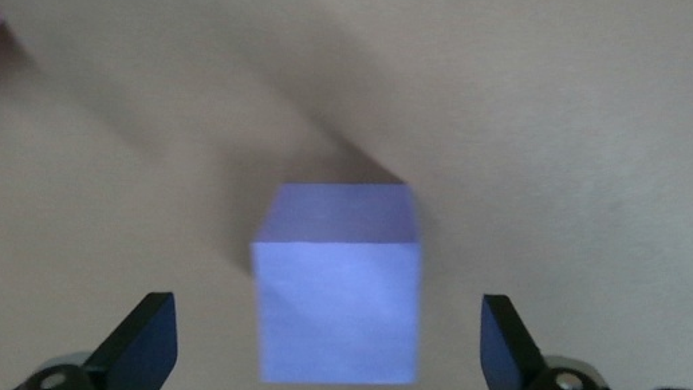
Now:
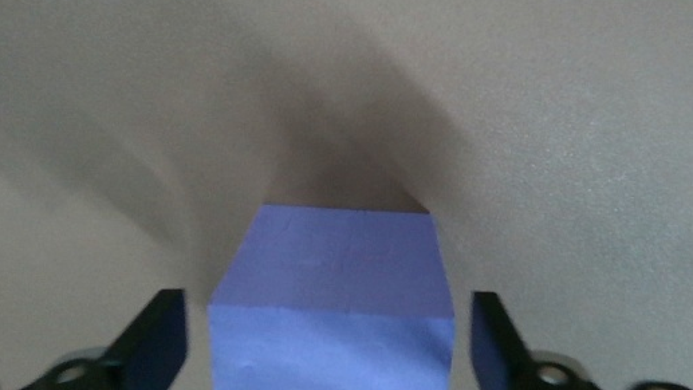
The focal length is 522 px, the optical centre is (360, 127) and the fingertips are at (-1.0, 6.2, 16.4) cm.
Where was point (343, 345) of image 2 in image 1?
[346, 266]
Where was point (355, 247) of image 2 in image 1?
[351, 206]
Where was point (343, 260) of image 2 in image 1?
[343, 214]
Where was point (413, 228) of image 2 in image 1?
[394, 194]
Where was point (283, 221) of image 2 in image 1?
[298, 193]
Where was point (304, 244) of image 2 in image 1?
[315, 206]
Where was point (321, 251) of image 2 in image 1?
[326, 209]
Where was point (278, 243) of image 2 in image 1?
[295, 206]
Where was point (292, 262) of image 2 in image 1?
[307, 216]
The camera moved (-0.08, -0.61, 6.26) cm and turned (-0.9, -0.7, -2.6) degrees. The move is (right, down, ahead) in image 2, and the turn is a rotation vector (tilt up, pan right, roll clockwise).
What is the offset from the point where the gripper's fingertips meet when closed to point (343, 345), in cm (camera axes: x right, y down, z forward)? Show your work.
Same point in image 1: (346, 266)
Lens distortion: small
Corrected for the turn = (346, 266) rotated by (0.9, 0.7, 2.6) degrees = (346, 257)
Shift in y = 257 - 345 = -88 px
Pixels from centre = 257 - 127 = 130 px
Depth = (focal length * move down - pixels from centre * move ahead) / shift = (522 * (-0.61) - 130 * 6.26) / (-88) = (-318.42 - 813.8) / (-88) = -1132.22 / (-88) = 12.9 cm
Right of the camera = (x - centre x) * depth / focal length = (343 - 360) * 12.9 / 522 = -0.4 cm
Down from the camera = (y - centre y) * depth / focal length = (345 - 127) * 12.9 / 522 = 5.4 cm
From the fingertips = (right, down, depth) - fingertips = (-0.4, 5.4, 12.9) - (-1.0, 6.2, 16.4) = (0.6, -0.8, -3.5) cm
Would closing now pinch that exact spot? maybe
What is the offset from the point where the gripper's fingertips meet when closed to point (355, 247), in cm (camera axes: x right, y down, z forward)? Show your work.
Same point in image 1: (351, 206)
Lens distortion: small
Corrected for the turn = (351, 206) rotated by (0.9, 0.7, 2.6) degrees = (354, 197)
Shift in y = 197 - 247 = -50 px
Pixels from centre = 197 - 127 = 70 px
Depth = (focal length * move down - pixels from centre * move ahead) / shift = (522 * (-0.61) - 70 * 6.26) / (-50) = (-318.42 - 438.2) / (-50) = -756.62 / (-50) = 15.1 cm
Right of the camera = (x - centre x) * depth / focal length = (355 - 360) * 15.1 / 522 = -0.1 cm
Down from the camera = (y - centre y) * depth / focal length = (247 - 127) * 15.1 / 522 = 3.5 cm
From the fingertips = (right, down, depth) - fingertips = (-0.1, 3.5, 15.1) - (-1.0, 6.2, 16.4) = (0.9, -2.7, -1.3) cm
Would closing now pinch that exact spot? no
